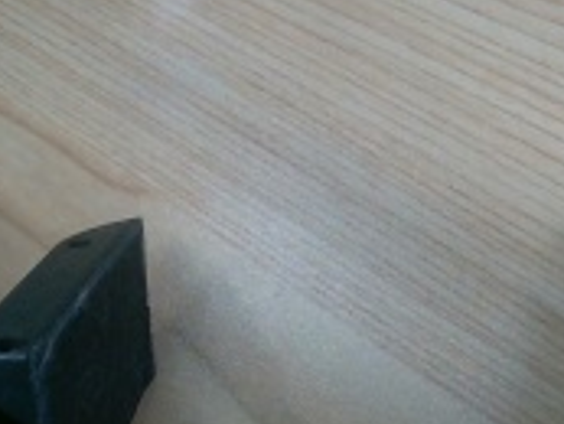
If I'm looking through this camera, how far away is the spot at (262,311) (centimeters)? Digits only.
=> 11.2
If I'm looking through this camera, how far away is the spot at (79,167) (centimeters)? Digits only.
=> 12.8
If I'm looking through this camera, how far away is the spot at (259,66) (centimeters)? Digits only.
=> 13.9
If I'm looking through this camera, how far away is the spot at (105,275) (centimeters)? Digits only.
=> 7.8
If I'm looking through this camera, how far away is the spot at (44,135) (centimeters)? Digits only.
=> 13.2
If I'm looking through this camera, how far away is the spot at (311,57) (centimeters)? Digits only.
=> 14.0
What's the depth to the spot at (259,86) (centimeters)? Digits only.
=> 13.7
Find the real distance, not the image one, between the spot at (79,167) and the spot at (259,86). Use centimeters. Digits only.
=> 3.7
